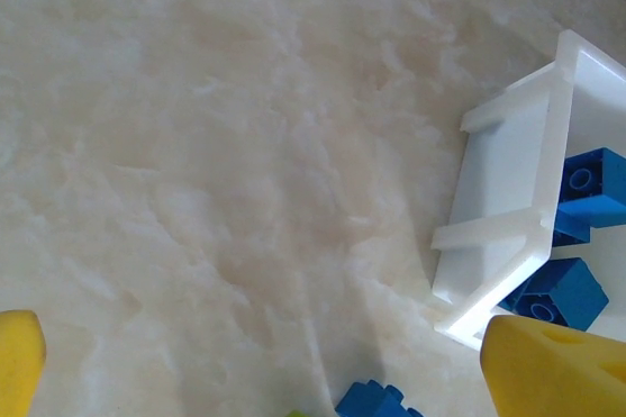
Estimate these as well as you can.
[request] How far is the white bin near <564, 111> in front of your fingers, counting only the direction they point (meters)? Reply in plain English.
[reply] Along the gripper's pointing direction, the white bin near <564, 111> lies ahead of the fingertips by 0.155 m.
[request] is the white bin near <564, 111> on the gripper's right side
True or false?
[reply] True
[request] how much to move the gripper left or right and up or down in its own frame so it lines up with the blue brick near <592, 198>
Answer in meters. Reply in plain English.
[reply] To center the blue brick near <592, 198> on the tool axis, the gripper moves 0.188 m to the right and 0.049 m down.
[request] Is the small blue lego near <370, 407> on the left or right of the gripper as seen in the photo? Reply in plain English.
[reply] Relative to my fingers, the small blue lego near <370, 407> is on my right.
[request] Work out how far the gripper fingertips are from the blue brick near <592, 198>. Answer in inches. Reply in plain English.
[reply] From the fingertips, the distance to the blue brick near <592, 198> comes to 9.7 in.
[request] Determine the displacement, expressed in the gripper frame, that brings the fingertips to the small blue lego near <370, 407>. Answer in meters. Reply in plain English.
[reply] The fingertips will meet the small blue lego near <370, 407> after a gripper-frame move of 0.052 m to the right, 0.122 m down and 0.072 m forward.
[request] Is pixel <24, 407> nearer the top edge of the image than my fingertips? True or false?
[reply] False.
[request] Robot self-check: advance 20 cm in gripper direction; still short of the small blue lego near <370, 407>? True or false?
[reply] False
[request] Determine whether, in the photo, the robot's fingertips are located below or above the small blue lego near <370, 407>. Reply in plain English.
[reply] In the photo, the robot's fingertips are above the small blue lego near <370, 407>.
